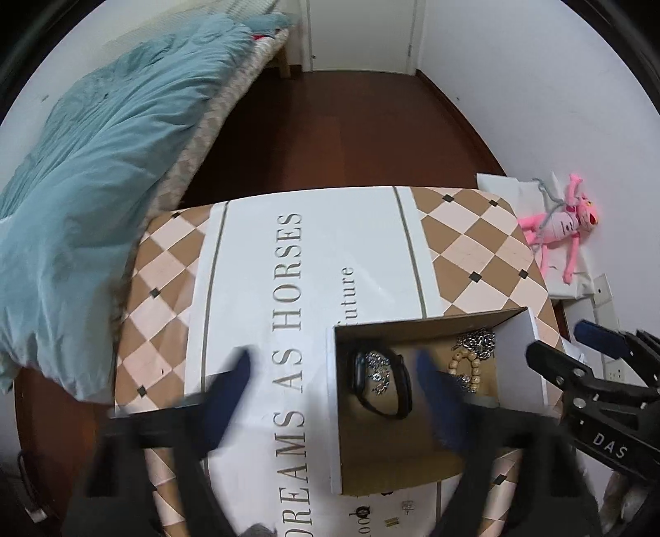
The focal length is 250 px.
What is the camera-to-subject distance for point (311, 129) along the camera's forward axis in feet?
3.55

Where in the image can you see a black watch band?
(402, 390)

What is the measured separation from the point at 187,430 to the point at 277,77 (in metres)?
2.17

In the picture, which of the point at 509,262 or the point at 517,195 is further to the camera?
the point at 517,195

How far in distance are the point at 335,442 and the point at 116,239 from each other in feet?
1.11

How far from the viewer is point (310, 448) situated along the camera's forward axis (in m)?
0.19

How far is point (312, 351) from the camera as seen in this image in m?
0.23

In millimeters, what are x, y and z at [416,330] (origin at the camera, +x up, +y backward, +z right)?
(-39, -192, 68)

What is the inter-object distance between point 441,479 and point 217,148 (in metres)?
1.37

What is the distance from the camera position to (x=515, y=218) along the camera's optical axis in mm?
298

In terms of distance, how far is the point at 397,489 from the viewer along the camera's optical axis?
0.12m

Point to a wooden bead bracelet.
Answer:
(468,367)

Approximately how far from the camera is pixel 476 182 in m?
0.95

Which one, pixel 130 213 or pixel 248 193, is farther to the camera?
pixel 248 193

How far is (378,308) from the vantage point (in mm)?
245

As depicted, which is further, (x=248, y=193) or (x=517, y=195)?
(x=248, y=193)

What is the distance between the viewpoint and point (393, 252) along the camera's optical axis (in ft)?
0.89

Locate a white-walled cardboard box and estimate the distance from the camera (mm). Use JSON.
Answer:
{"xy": [334, 413], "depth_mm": 143}

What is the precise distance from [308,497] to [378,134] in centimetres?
130.3

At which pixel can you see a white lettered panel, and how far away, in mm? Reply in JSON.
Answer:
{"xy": [297, 264], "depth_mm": 266}

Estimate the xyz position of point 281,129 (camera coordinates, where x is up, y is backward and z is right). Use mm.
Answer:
(757, -1089, -252)

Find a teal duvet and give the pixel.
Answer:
(95, 157)
